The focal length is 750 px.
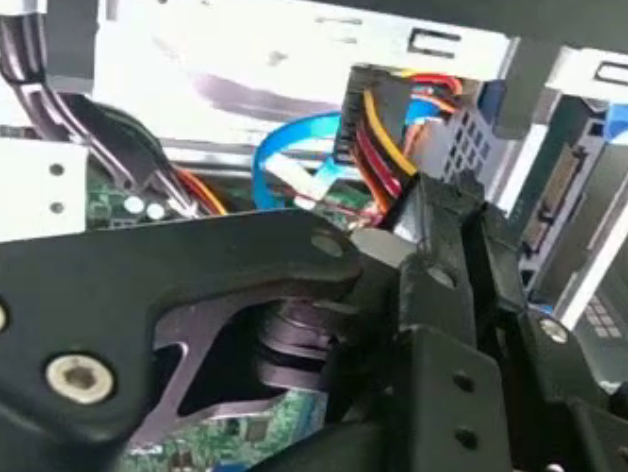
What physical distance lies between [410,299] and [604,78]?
0.297ft

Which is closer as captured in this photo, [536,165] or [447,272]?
[447,272]

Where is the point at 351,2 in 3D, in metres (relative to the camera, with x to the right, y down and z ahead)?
(0.007, -0.044, 0.144)

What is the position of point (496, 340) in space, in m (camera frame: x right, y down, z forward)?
(0.032, 0.018, 0.129)

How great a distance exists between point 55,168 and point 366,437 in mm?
109

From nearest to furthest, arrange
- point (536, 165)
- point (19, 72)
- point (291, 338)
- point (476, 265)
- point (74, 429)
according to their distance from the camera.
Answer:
point (74, 429) → point (291, 338) → point (476, 265) → point (19, 72) → point (536, 165)

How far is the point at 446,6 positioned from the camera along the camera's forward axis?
0.486ft

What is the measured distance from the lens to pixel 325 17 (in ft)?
0.492

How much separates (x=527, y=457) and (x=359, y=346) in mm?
31

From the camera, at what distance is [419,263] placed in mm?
126

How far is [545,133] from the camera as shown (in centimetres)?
20.9

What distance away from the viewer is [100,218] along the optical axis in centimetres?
35.6

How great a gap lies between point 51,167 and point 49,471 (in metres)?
0.109

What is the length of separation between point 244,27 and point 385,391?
0.084m

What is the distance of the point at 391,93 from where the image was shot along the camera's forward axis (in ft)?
0.655

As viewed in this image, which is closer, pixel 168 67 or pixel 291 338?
pixel 291 338

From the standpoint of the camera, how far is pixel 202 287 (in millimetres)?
97

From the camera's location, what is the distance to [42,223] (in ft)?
0.582

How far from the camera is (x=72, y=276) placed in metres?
0.088

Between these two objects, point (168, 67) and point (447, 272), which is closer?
point (447, 272)

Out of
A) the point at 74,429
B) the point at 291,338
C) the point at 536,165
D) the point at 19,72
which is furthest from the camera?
the point at 536,165

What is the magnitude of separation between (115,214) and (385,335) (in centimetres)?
26.4

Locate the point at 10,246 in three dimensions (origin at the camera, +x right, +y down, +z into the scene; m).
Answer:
(-0.034, 0.001, 0.087)
